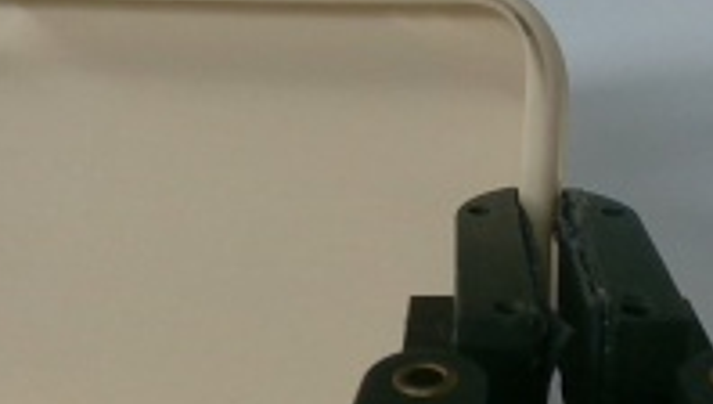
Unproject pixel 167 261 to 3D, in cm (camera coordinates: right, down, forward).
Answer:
(-3.0, 1.0, 13.4)

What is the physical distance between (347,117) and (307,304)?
0.102 feet

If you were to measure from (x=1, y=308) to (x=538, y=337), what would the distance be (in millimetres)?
110

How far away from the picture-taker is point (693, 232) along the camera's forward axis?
155 mm

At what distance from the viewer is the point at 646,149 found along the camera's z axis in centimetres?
17.2

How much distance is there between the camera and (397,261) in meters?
0.124

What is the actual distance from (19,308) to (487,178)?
0.087 metres

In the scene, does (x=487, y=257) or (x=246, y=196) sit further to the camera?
(x=246, y=196)

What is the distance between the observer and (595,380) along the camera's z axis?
0.073 metres

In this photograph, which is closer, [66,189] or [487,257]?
[487,257]

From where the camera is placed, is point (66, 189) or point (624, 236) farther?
point (66, 189)

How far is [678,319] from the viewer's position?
0.230 feet

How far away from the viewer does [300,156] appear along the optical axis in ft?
0.409

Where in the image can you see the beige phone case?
(163, 211)

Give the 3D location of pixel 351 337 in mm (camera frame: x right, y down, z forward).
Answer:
(0, 22, 130)

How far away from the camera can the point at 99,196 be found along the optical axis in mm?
138

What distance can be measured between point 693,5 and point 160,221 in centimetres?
13.0

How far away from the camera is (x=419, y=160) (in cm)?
11.8
